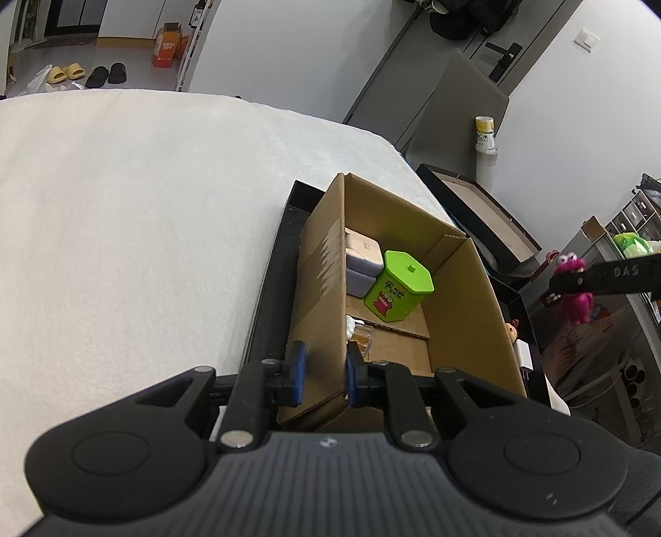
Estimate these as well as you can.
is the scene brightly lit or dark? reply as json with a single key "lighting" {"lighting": "bright"}
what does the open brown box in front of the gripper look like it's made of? cardboard
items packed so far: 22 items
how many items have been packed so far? 22 items have been packed so far.
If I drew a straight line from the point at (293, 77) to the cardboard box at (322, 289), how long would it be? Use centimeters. 152.6 cm
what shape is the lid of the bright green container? a polygon with rounded corners
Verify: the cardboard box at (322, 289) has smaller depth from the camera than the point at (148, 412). no
